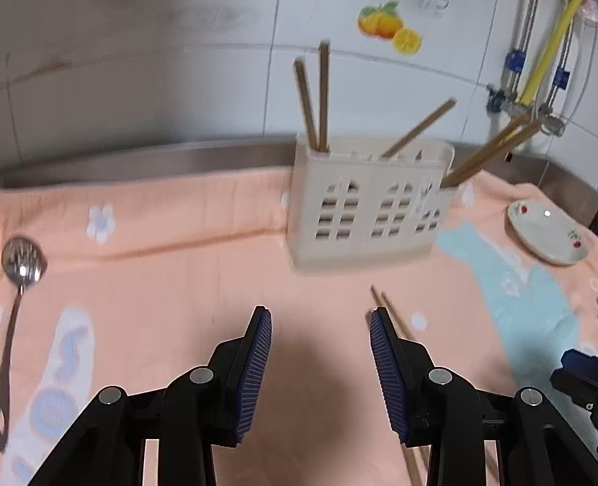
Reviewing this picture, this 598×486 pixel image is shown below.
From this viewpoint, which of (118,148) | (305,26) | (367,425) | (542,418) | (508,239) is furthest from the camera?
(508,239)

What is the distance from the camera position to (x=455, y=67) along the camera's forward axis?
37.4cm

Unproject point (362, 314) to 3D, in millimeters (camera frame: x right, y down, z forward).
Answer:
(65, 74, 316)

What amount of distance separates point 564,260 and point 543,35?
0.421m

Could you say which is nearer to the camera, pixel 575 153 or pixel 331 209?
pixel 331 209

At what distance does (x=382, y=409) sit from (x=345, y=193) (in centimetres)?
20.0

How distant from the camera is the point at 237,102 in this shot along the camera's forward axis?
0.337 meters

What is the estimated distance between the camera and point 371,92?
0.373m

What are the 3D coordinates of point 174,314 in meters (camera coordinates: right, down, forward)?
(-0.123, 0.070, 0.288)

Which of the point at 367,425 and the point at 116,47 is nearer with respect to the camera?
the point at 367,425

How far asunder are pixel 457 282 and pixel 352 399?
0.220 meters

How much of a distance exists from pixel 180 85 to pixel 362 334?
32.8cm

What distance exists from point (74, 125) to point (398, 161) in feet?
1.199

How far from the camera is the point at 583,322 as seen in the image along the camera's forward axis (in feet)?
1.006

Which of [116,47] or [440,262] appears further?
[440,262]

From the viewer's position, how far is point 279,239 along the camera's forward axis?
1.299 ft

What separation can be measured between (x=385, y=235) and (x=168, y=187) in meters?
0.253

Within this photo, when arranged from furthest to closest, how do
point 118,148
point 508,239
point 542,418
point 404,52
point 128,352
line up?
point 508,239
point 404,52
point 118,148
point 128,352
point 542,418

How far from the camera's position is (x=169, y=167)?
0.332 m

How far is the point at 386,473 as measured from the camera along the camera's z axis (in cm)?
18.7

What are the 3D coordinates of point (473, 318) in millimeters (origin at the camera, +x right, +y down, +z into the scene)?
(201, 89, 320)

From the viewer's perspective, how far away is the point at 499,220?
1.610ft

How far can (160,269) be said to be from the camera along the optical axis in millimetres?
331
